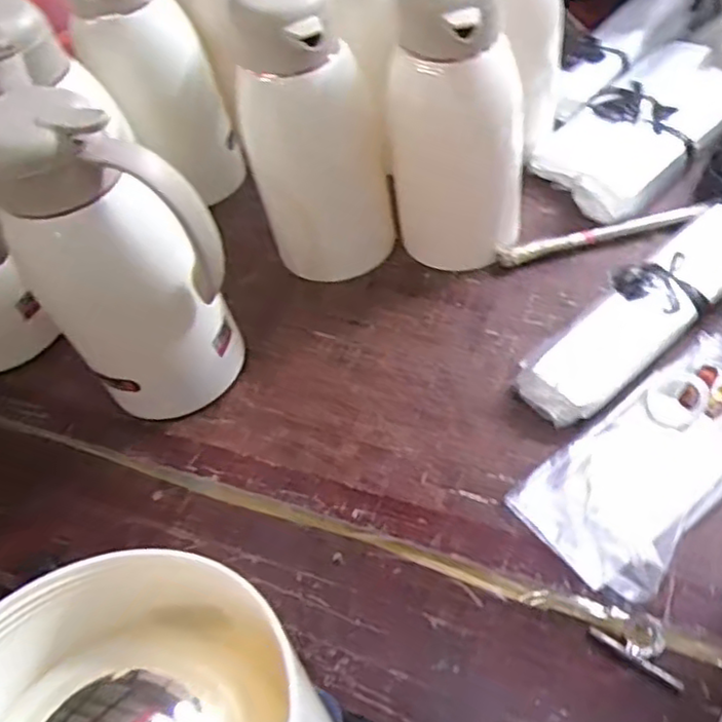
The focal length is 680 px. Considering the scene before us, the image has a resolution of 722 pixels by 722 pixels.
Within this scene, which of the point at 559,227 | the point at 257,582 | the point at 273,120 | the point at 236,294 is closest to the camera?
the point at 257,582

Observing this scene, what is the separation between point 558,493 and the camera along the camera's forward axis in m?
0.557

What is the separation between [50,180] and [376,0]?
1.317ft

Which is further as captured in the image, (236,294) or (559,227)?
(559,227)

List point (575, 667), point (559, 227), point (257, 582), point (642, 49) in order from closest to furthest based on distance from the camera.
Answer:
point (575, 667) < point (257, 582) < point (559, 227) < point (642, 49)

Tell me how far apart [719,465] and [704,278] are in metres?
0.187

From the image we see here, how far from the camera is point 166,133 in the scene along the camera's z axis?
724 mm

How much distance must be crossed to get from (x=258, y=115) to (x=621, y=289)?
371 mm

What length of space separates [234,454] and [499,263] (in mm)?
333

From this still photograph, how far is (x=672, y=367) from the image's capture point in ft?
1.985

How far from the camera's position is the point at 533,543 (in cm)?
54.9

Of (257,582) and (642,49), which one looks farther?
(642,49)

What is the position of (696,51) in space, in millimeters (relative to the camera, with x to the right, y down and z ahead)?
(439, -405, 842)

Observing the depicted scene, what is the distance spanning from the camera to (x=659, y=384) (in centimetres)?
60.0

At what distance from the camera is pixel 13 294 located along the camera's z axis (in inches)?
25.91

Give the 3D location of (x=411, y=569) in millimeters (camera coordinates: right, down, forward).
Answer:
(42, 169, 552)

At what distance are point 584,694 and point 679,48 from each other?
31.56 inches

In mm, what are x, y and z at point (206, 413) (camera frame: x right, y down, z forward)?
(-140, 49, 653)

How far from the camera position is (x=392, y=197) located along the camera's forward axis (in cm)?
71.3

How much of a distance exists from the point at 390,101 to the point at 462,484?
1.170 feet

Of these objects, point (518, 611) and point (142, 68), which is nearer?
point (518, 611)

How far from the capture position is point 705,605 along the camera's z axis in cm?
48.7

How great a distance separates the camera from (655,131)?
752mm
